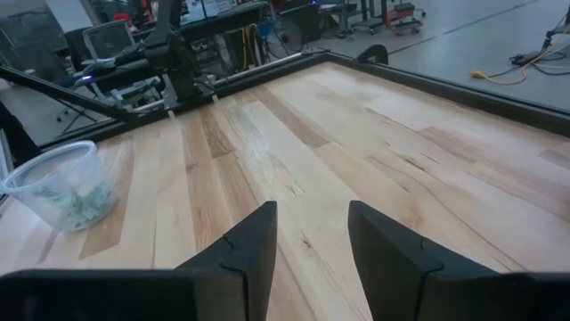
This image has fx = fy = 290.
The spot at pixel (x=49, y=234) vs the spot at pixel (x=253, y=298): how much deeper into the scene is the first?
It's 31.8 cm deeper.
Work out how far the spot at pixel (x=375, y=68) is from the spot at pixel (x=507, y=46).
Approximately 318.3 cm.
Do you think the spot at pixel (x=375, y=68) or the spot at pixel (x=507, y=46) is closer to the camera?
The spot at pixel (x=375, y=68) is closest.
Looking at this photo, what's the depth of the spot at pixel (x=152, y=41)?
About 60.7 cm from the camera.
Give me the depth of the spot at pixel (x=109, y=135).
It's roughly 65.8 cm from the lens.
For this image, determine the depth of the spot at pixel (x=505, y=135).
Around 34.3 cm.
